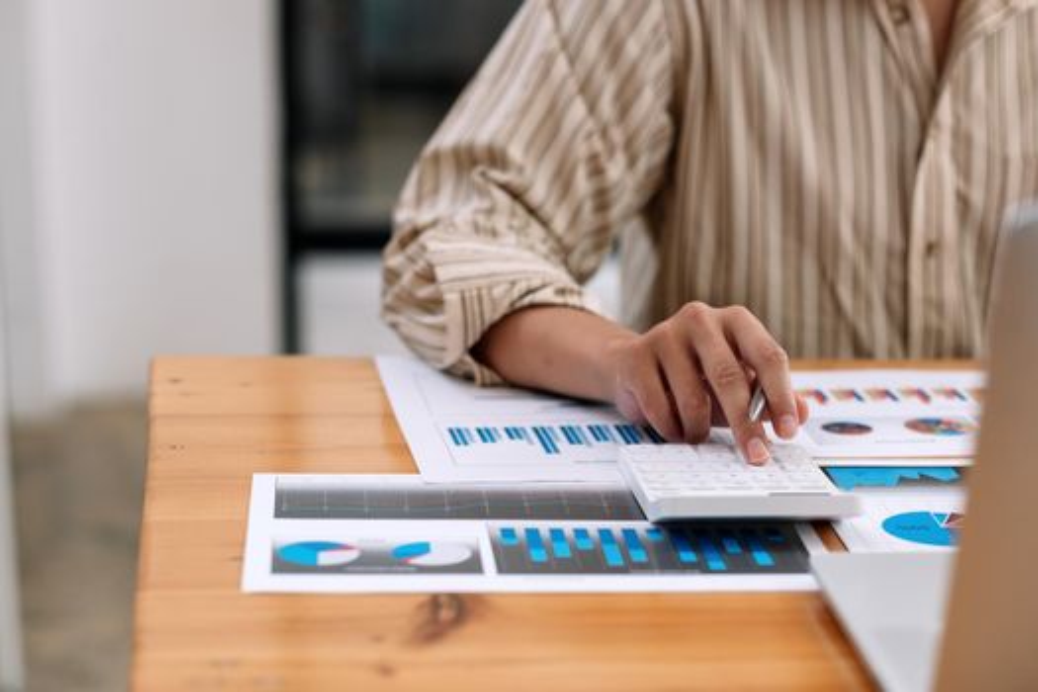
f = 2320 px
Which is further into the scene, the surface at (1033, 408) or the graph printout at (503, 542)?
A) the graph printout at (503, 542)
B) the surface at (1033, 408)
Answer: A)
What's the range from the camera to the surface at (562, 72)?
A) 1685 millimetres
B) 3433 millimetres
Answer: A)
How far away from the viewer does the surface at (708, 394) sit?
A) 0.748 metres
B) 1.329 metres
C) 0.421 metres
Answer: B)
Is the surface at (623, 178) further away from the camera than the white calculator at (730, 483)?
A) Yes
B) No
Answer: A)
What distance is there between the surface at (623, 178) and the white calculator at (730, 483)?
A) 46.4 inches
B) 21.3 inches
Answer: B)
